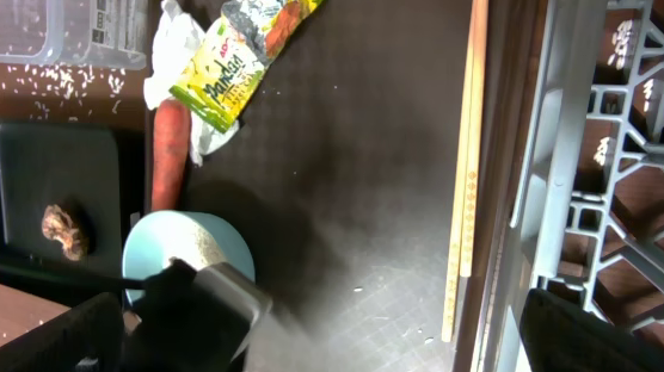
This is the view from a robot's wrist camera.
Query: Would a gripper starting at the left edge of the image have more or less risk of hitting the light-blue cup than one at the right edge? Format: JSON
Result: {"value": "more"}
Query: Which of the carrot or the light-blue cup leaves more empty space between itself and the top of the image? Format: JSON
Result: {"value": "the light-blue cup"}
Query: If the camera rolled a half turn around its lens axis, which side of the image would the light-blue cup be on, right or left? Format: JSON
Result: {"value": "right"}
